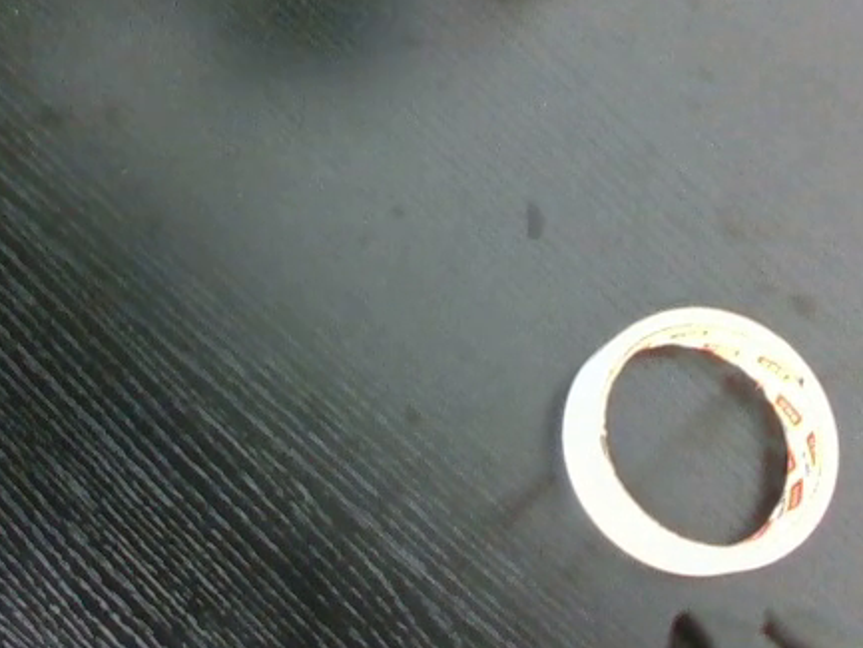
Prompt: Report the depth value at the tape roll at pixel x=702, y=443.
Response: 16.9 in.

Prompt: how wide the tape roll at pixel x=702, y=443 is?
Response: 3.7 in, roughly.

